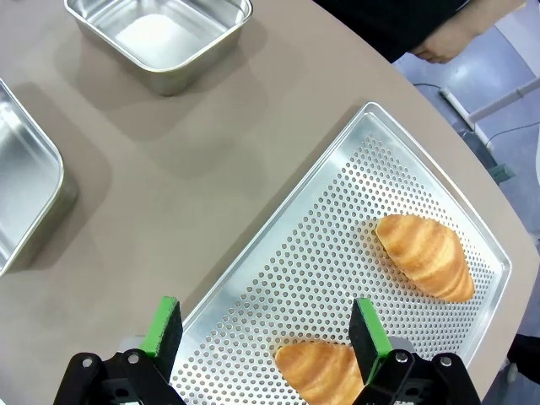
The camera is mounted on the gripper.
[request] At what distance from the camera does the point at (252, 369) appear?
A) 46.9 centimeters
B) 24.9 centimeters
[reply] B
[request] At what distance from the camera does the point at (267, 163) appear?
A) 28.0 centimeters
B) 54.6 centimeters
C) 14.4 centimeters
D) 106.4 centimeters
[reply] A
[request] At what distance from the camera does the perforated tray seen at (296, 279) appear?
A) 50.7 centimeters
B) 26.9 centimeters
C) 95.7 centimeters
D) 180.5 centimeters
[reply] B
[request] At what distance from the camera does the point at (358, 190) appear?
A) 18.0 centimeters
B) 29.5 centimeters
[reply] B
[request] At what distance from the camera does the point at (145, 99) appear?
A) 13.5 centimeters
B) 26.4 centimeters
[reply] B
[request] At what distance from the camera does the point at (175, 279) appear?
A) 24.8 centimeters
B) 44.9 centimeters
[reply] A
